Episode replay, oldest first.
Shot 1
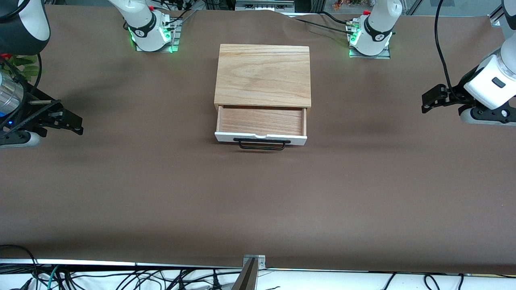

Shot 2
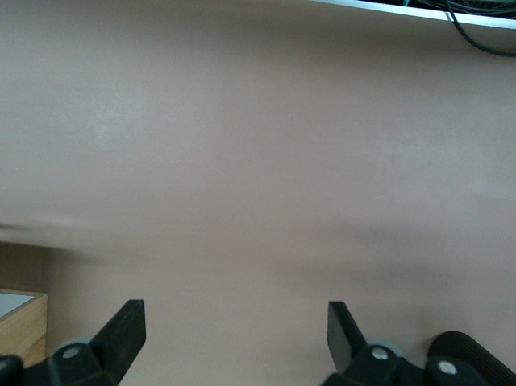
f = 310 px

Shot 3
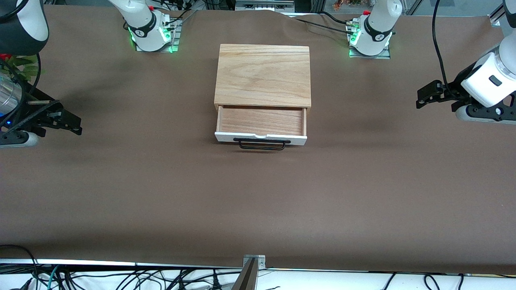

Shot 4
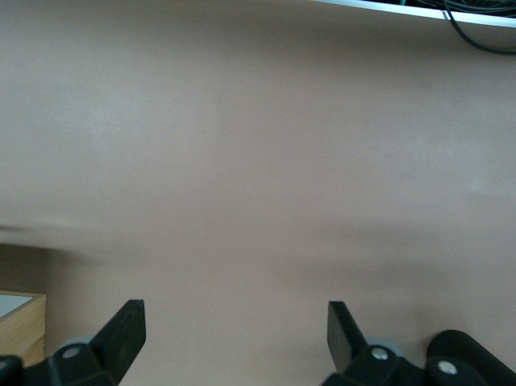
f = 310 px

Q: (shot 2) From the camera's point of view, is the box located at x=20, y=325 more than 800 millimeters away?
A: no
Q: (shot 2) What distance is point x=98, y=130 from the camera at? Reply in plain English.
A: I'd say 525 millimeters.
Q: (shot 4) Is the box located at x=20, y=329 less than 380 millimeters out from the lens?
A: no
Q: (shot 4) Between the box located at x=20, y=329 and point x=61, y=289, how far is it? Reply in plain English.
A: Roughly 82 millimeters.
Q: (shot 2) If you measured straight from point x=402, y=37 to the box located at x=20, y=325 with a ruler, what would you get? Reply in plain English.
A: Roughly 774 millimeters in a straight line.
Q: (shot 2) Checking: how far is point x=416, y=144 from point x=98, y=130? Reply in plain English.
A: They're about 545 millimeters apart.
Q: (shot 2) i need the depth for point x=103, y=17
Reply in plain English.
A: I'd say 507 millimeters.
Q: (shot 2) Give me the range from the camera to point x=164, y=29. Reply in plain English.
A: Roughly 511 millimeters.
